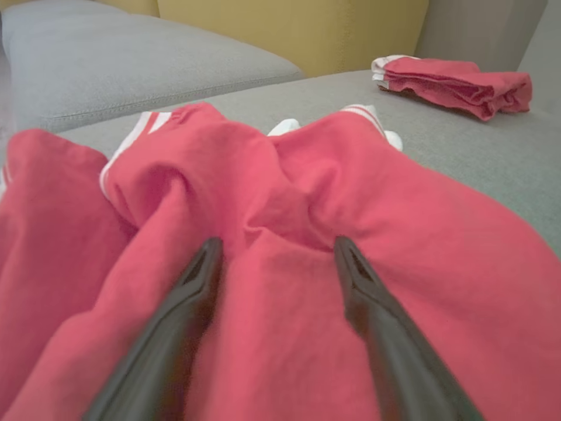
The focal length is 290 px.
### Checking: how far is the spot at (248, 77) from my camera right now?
21.9 inches from the camera.

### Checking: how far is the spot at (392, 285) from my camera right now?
3.5 inches from the camera.

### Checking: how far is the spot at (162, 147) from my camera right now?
4.1 inches from the camera.

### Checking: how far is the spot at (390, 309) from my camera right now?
2.8 inches from the camera.

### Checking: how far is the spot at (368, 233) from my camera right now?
3.8 inches from the camera.

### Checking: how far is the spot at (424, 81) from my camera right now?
12.8 inches from the camera.

